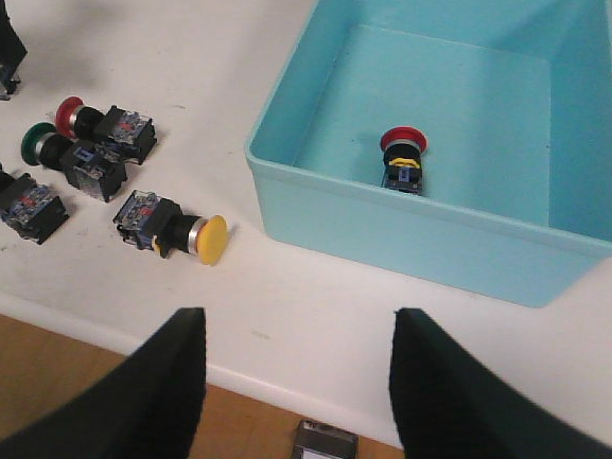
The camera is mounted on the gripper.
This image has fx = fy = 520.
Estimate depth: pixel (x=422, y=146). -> about 44.2 cm
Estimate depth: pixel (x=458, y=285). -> about 39.8 cm
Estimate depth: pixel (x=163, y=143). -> about 47.5 cm
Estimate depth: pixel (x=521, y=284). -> about 37.0 cm
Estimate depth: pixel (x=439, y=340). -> about 9.7 cm
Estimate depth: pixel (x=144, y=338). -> about 37.4 cm
